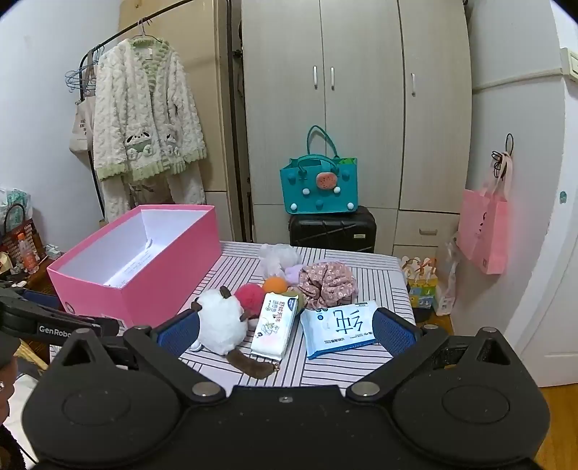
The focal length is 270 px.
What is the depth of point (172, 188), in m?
1.29
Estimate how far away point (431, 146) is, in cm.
102.1
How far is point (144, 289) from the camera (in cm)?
31.8
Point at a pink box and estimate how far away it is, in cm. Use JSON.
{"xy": [145, 247], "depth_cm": 58.4}
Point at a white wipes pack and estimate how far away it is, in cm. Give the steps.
Location: (280, 309)
Opposite edges: (265, 357), (283, 295)
Size in the image = √((283 − 265)² + (357 − 295)²) = 65 px
Real size ≈ 8.3 cm
Distance = focal length × real size ÷ size in the image = 270 × 8.3 ÷ 65 = 34.5 cm
